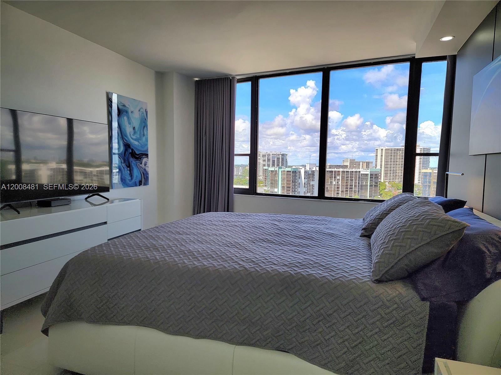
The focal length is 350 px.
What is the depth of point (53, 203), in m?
3.175
